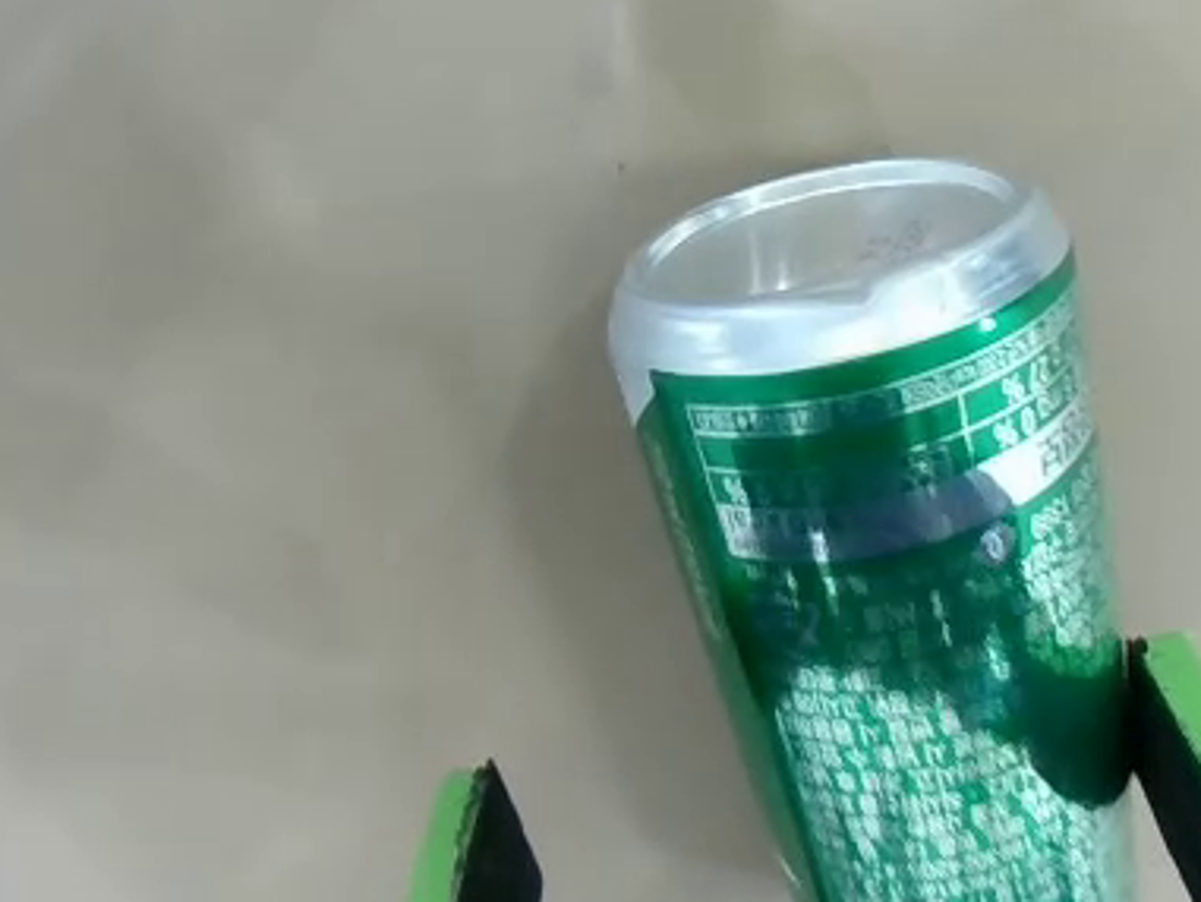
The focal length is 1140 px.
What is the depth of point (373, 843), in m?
0.187
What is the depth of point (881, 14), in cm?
14.2
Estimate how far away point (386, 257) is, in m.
0.149
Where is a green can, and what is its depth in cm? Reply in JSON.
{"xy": [846, 342], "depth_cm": 10.6}
